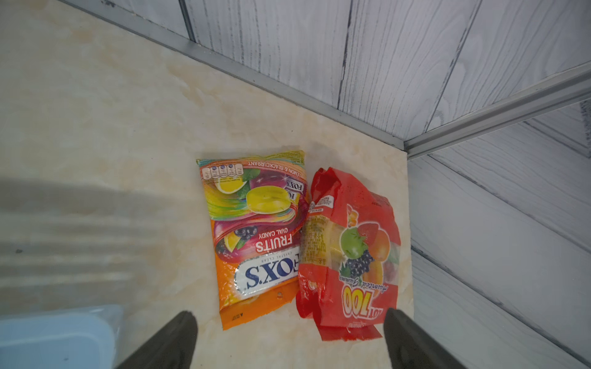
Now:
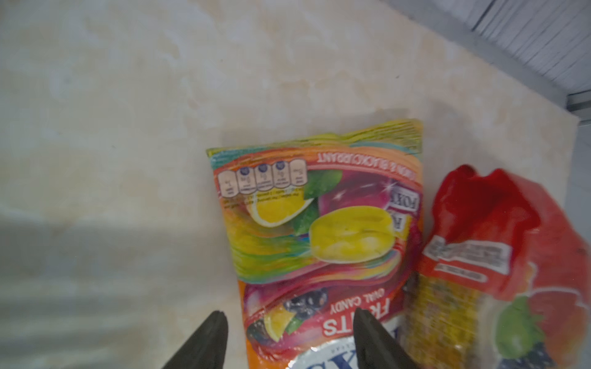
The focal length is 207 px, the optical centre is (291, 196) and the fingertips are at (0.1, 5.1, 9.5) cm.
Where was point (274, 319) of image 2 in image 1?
[229, 239]
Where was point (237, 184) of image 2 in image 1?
[210, 174]
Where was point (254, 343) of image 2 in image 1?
[219, 253]
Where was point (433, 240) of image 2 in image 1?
[311, 203]
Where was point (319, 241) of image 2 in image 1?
[251, 202]
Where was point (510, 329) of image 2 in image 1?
[350, 243]
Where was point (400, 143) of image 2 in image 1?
[290, 159]
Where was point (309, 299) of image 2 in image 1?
[247, 230]
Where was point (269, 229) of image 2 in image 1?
[226, 195]
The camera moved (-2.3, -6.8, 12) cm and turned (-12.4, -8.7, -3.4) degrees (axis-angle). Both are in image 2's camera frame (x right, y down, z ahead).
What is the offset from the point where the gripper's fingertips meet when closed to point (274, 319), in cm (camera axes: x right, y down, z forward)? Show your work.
In image 1: (229, 239)
Lens distortion: small
With the camera's turn undone = (229, 239) rotated by (12.4, 8.7, 3.4) degrees = (262, 190)
Parallax in y = 190 − 319 = -129 px
Pixels from centre = 190 − 196 = -6 px
Depth = (focal length × move down − pixels from centre × move ahead) ÷ parallax = (207 × (-6.8) − (-6) × 12) ÷ (-129) = (-1407.6 − (-72)) ÷ (-129) = -1335.6 ÷ (-129) = 10.4 cm
Right of the camera ≈ -0.9 cm
Down from the camera ≈ 5.7 cm
From the fingertips = (right, down, depth) − fingertips = (-0.9, 5.7, 10.4) − (0.1, 5.1, 9.5) = (-1.0, 0.6, 0.9) cm
Between the fingers? maybe
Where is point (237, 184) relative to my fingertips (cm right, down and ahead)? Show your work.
In image 1: (210, 174)
Lens distortion: small
With the camera's turn undone = (210, 174) rotated by (12.4, 8.7, 3.4) degrees = (244, 125)
Parallax in y = 125 − 184 = -59 px
Pixels from centre = 125 − 196 = -71 px
Depth = (focal length × move down − pixels from centre × move ahead) ÷ parallax = (207 × (-6.8) − (-71) × 12) ÷ (-59) = (-1407.6 − (-852)) ÷ (-59) = -555.6 ÷ (-59) = 9.4 cm
Right of the camera = (x − centre x) × depth ÷ focal length = (237 − 291) × 9.4 ÷ 207 = -2.5 cm
Down from the camera = (y − centre y) × depth ÷ focal length = (184 − 196) × 9.4 ÷ 207 = -0.5 cm
From the fingertips = (right, down, depth) − fingertips = (-2.5, -0.5, 9.4) − (0.1, 5.1, 9.5) = (-2.6, -5.6, -0.1) cm
Between the fingers? no
